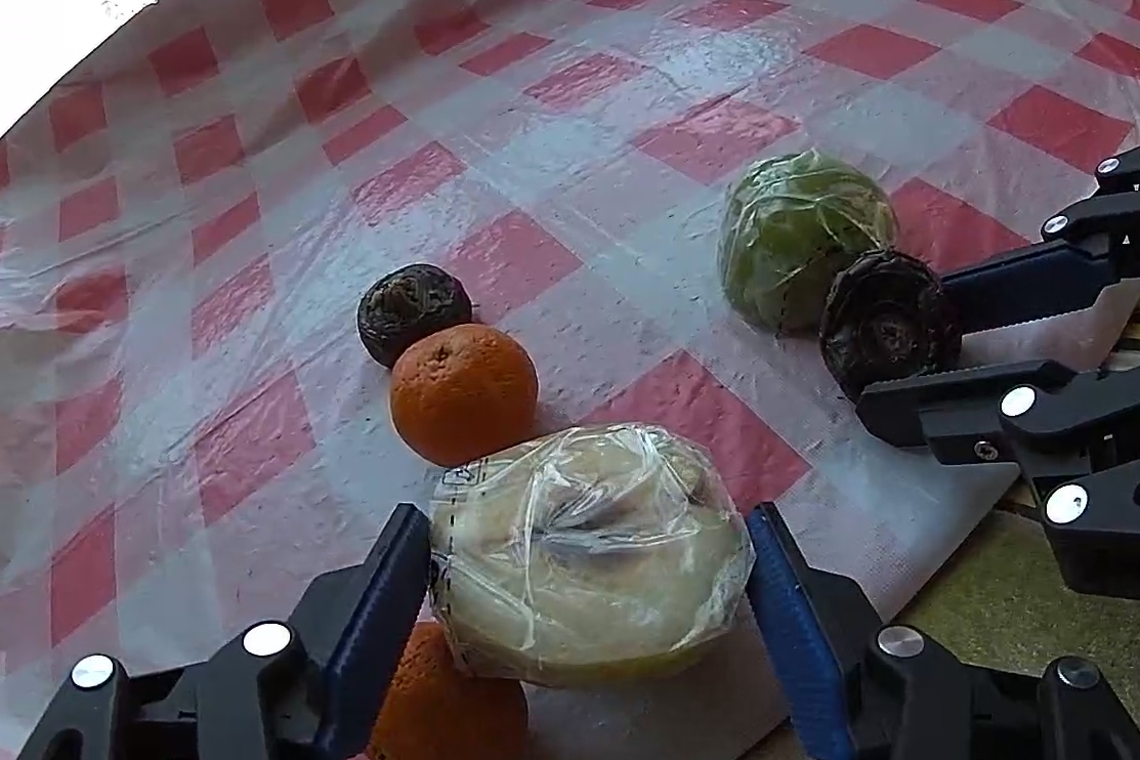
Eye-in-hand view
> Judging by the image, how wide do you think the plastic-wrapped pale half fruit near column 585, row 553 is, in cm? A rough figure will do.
About 6 centimeters across.
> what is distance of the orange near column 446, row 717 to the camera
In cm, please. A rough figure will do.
It's roughly 10 centimeters from the lens.
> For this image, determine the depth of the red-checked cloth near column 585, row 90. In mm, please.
319 millimeters, roughly.
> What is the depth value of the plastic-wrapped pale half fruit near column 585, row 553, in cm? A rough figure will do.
That's 11 centimeters.
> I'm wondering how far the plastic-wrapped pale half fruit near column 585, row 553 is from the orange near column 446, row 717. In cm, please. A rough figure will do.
My estimate is 4 centimeters.
